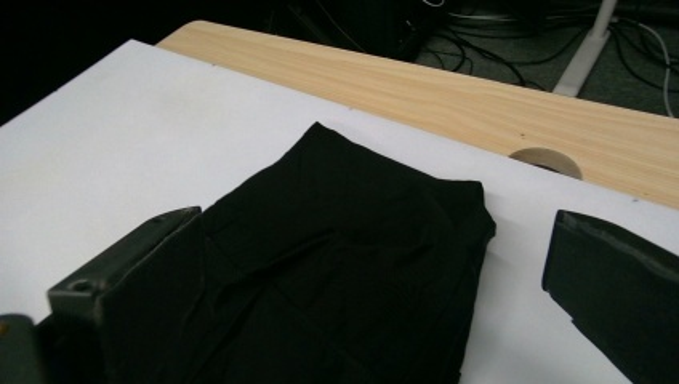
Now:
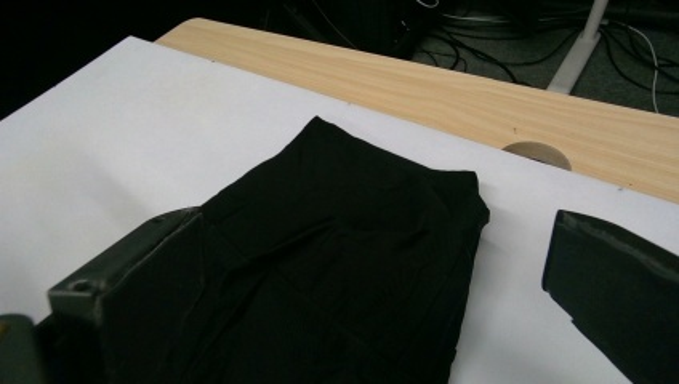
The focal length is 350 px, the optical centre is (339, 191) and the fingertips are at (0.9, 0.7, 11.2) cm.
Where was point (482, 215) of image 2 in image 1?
[488, 228]
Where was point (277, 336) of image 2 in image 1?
[273, 356]
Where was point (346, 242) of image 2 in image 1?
[346, 256]
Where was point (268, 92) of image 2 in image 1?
[268, 96]
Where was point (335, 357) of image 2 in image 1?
[333, 380]
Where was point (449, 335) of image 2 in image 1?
[452, 359]
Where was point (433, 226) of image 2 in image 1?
[436, 240]
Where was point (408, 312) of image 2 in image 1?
[410, 333]
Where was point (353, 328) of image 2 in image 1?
[351, 350]
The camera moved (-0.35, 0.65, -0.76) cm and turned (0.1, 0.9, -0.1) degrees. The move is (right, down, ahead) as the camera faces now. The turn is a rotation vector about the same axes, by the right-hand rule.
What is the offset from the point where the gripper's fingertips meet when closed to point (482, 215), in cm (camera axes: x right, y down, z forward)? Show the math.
Match in image 1: (488, 228)
Lens distortion: small
With the camera's turn undone = (488, 228) rotated by (-0.1, -0.9, 0.1) degrees = (482, 229)
Shift in y = 229 - 215 = 14 px
Pixels from centre = 229 - 191 = 38 px
Depth = (focal length * move down - pixels from centre * move ahead) / shift = (350 * 0.65 - 38 * (-0.76)) / 14 = (227.5 - (-28.88)) / 14 = 256.38 / 14 = 18.3 cm
Right of the camera = (x - centre x) * depth / focal length = (482 - 339) * 18.3 / 350 = 7.5 cm
Down from the camera = (y - centre y) * depth / focal length = (215 - 191) * 18.3 / 350 = 1.3 cm
Offset = (right, down, depth) - fingertips = (7.5, 1.3, 18.3) - (0.9, 0.7, 11.2) = (6.6, 0.6, 7.1) cm
Between the fingers? no
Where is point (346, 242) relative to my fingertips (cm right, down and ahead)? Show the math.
Match in image 1: (346, 256)
Lens distortion: small
With the camera's turn undone = (346, 256) rotated by (-0.1, -0.9, 0.1) degrees = (340, 257)
Shift in y = 257 - 242 = 15 px
Pixels from centre = 257 - 191 = 66 px
Depth = (focal length * move down - pixels from centre * move ahead) / shift = (350 * 0.65 - 66 * (-0.76)) / 15 = (227.5 - (-50.16)) / 15 = 277.66 / 15 = 18.5 cm
Right of the camera = (x - centre x) * depth / focal length = (346 - 339) * 18.5 / 350 = 0.4 cm
Down from the camera = (y - centre y) * depth / focal length = (242 - 191) * 18.5 / 350 = 2.7 cm
Offset = (right, down, depth) - fingertips = (0.4, 2.7, 18.5) - (0.9, 0.7, 11.2) = (-0.5, 2.0, 7.3) cm
Between the fingers? no
